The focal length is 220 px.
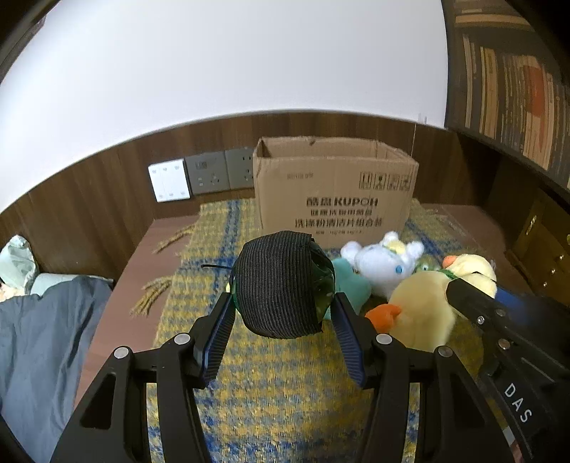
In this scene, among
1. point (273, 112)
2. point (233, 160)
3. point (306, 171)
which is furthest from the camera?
point (233, 160)

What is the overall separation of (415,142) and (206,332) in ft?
1.727

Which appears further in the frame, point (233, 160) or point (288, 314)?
point (233, 160)

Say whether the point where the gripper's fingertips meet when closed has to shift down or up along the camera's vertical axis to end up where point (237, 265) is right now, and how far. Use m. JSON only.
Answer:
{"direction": "up", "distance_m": 0.023}

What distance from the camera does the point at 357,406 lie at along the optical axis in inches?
6.25

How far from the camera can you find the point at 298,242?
4.25 inches

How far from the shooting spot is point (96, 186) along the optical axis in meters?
0.399

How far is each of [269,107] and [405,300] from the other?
0.417 meters

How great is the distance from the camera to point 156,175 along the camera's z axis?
1.307 feet

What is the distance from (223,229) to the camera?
404mm

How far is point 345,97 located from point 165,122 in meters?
0.389

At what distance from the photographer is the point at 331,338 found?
0.225m

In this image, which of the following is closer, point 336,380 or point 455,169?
point 336,380

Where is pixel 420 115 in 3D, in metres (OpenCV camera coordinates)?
(0.319, -0.293, 0.373)

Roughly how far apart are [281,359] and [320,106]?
450mm

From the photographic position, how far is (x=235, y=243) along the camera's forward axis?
37.0cm

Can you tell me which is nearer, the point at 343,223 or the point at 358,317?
the point at 358,317

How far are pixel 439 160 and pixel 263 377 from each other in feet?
1.906

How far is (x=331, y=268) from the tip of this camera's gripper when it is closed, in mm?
37

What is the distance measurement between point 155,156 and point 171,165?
1.90 inches

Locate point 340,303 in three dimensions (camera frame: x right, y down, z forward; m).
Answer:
(0.029, 0.031, 0.104)

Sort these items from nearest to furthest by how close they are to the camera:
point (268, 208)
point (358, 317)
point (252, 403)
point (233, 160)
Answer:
point (358, 317), point (252, 403), point (268, 208), point (233, 160)

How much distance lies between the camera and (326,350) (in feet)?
0.703

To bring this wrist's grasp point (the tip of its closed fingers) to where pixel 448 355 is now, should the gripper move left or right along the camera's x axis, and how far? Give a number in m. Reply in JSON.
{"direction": "right", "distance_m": 0.063}

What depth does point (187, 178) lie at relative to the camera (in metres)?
0.418

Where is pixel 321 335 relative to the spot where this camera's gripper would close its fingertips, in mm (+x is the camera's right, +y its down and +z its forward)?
(44, 71, 99)

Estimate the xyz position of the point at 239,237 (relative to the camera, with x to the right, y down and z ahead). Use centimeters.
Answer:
(-7.6, -0.7, 38.3)
